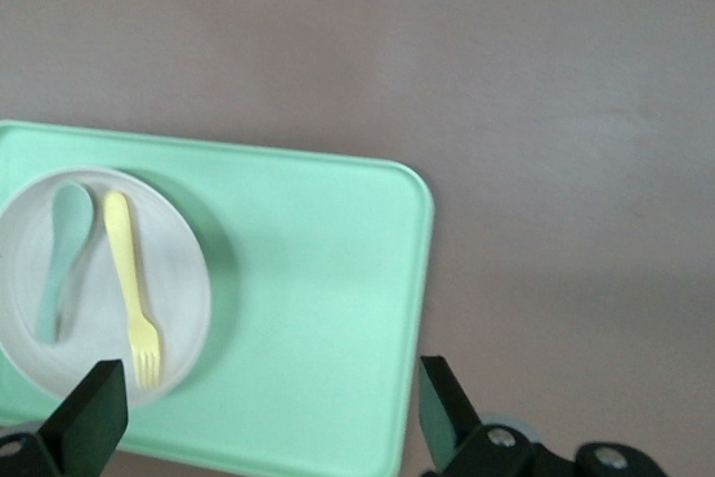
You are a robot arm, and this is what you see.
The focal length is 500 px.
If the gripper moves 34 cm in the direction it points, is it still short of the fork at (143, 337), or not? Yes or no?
no
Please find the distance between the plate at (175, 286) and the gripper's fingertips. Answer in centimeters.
About 25.8 cm from the plate at (175, 286).
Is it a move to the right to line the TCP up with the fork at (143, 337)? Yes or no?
no
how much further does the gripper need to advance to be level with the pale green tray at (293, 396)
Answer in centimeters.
About 22.1 cm, forward only.
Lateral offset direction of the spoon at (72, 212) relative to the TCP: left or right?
Left, that's it.
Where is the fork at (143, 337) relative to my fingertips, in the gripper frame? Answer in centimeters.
The fingertips will meet the fork at (143, 337) after a gripper-frame move of 11.8 cm left, 9.0 cm down and 23.1 cm forward.
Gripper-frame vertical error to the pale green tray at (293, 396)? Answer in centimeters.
It's 13.6 cm down.
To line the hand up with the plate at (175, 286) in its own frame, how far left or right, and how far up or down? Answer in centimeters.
The gripper should go 9.2 cm left and 5.0 cm down.
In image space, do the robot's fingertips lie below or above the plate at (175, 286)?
In the photo, the robot's fingertips are below the plate at (175, 286).
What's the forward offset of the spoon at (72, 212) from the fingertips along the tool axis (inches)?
9.1 in or so.
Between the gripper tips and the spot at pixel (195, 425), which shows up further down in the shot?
The spot at pixel (195, 425) is further down in the shot.
